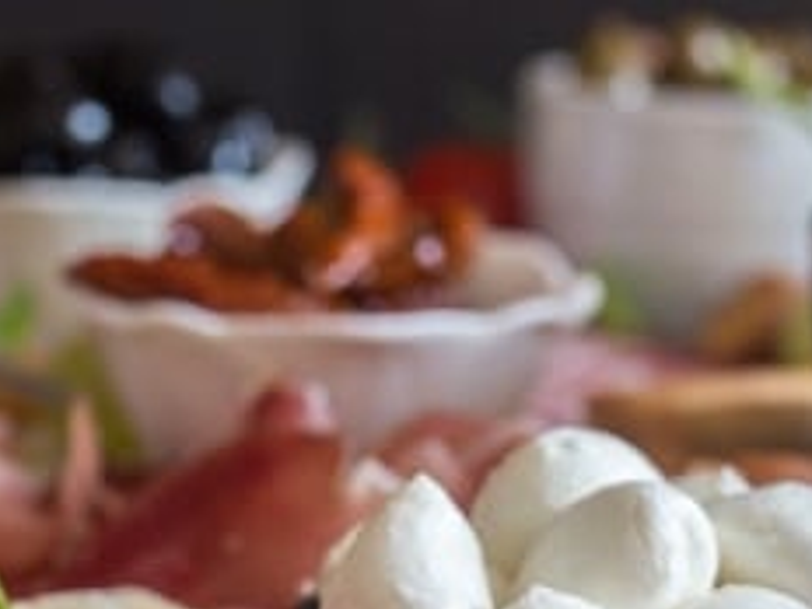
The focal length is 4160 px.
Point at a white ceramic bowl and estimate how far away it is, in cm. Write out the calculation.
Pixel: (341, 351)
Edge pixels: (110, 379), (593, 309)
Apparent size = sqrt((593 - 110)^2 + (379 - 309)^2) = 488 px
True size ≈ 10.5 cm
Depth = focal length * true size / apparent size = 4160 * 10.5 / 488 = 89.5 cm
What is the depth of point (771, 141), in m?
1.05
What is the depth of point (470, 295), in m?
0.94
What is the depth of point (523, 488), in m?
0.69
